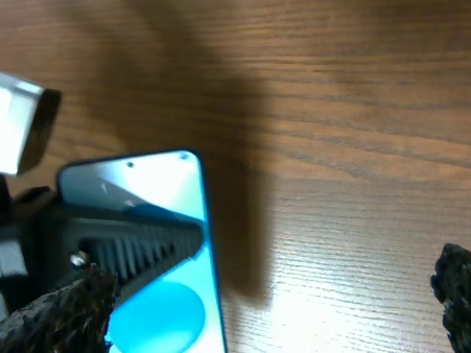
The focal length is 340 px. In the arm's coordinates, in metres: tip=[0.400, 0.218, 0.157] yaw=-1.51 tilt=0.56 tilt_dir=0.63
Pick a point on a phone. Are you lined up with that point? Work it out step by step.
Phone: pixel (148, 185)
Spot straight below the gripper: (331, 219)
Gap right in the image: about -0.086 m
Gap up in the image: about 0.025 m
Image right, in the arm's axes = (cos(yaw), sin(yaw)) = (cos(-1.51), sin(-1.51)) = (0.061, -0.998)
Image up, in the arm's axes = (-sin(yaw), cos(yaw)) = (0.998, 0.061)
Move = gap right * image right + gap up * image up = -0.086 * (0.061, -0.998) + 0.025 * (0.998, 0.061) = (0.020, 0.087) m
Target = tip + move = (0.400, 0.218) + (0.020, 0.087) = (0.420, 0.305) m
Length of the move = sqrt(0.020^2 + 0.087^2) = 0.089 m
Lined up (within 0.02 m)? 0.089 >= 0.02, so no
